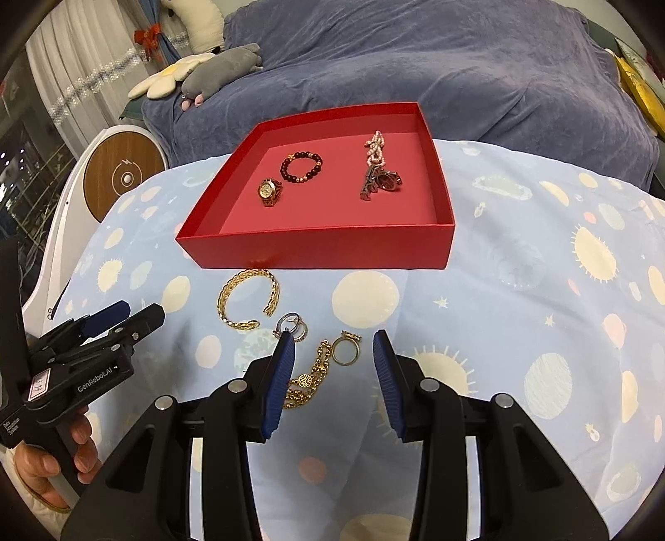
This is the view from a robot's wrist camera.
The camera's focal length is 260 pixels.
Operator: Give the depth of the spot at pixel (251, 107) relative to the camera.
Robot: 75.2 cm
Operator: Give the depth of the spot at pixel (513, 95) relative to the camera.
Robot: 46.6 cm
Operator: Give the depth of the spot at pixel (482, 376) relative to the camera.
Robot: 13.8 cm
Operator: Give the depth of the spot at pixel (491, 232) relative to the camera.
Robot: 19.3 cm
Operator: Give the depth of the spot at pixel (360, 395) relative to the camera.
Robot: 15.2 cm
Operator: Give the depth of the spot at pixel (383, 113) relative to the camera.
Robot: 30.2 cm
